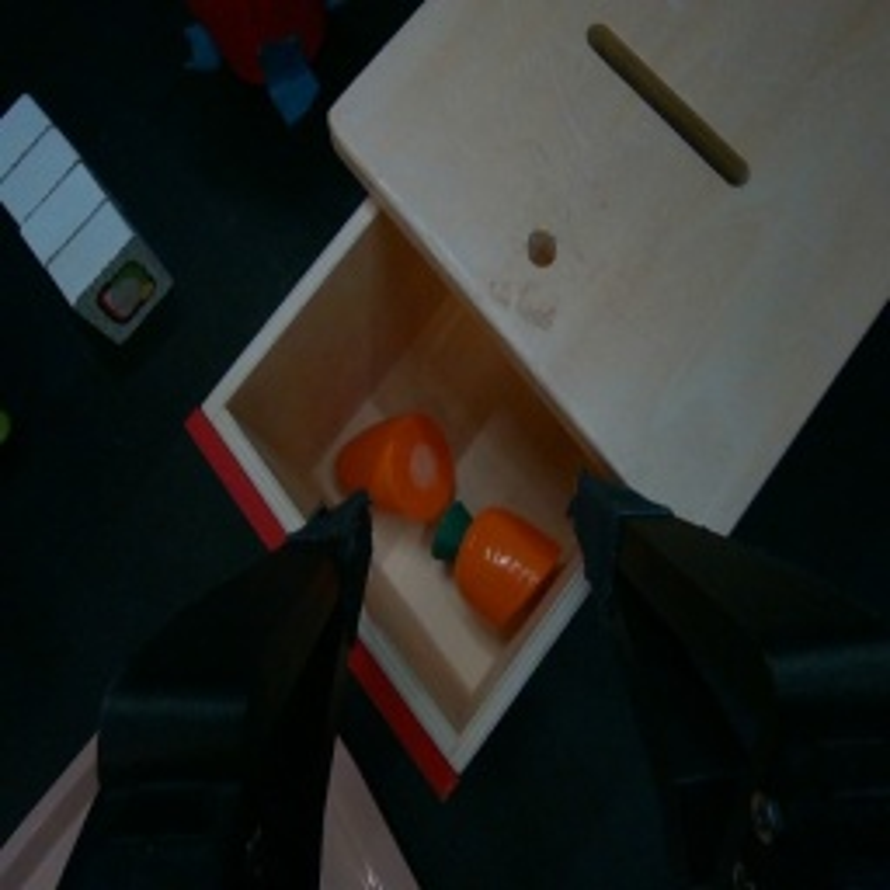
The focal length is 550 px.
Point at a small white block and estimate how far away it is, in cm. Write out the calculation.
Position in the image: (106, 234)
Endpoints: (74, 240), (106, 267)
Size in pixels = √((106 − 74)² + (267 − 240)²) = 42 px
True size ≈ 1.9 cm
Distance = focal length × true size / size in pixels = 550 × 1.9 / 42 = 24.9 cm
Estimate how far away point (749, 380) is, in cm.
14.7
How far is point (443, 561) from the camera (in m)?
0.24
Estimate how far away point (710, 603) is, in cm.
8.4
